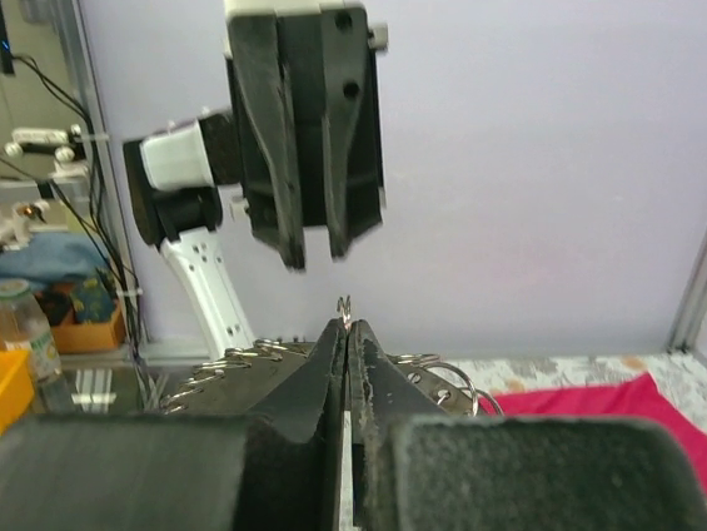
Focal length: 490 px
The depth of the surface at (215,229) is 582 millimetres.
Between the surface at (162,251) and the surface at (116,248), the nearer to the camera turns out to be the surface at (162,251).
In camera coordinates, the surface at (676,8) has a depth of 692 millimetres.
